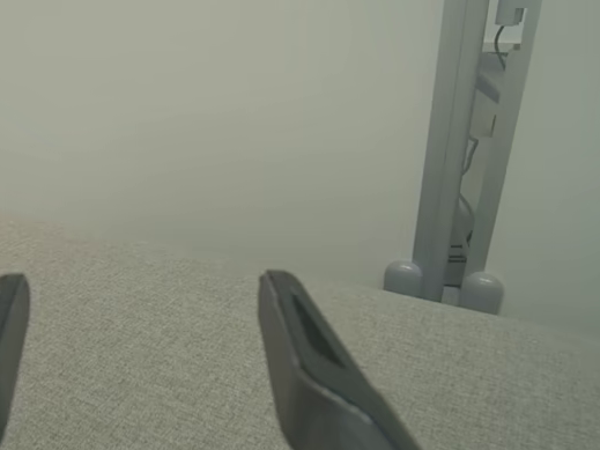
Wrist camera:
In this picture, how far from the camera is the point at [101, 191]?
80.6 cm from the camera.
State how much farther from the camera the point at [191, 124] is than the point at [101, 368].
I'd say 41.5 cm.
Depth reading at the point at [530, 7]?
Approximately 55.2 cm.
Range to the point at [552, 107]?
Estimated at 57.9 cm.
